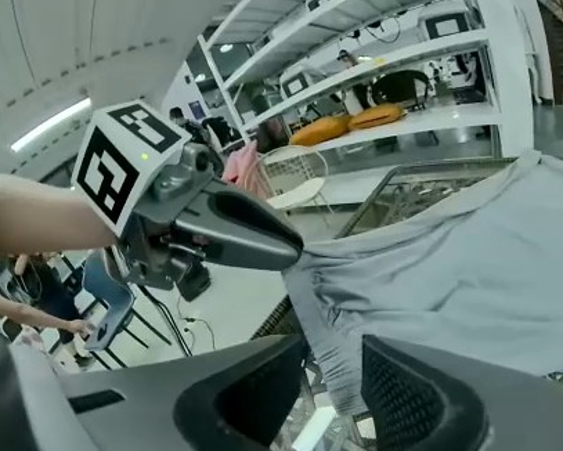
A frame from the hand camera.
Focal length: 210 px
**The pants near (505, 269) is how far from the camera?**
12.3 centimetres

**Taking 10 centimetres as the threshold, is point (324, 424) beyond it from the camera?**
yes

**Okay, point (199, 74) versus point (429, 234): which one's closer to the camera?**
point (429, 234)

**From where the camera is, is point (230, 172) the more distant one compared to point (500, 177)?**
yes

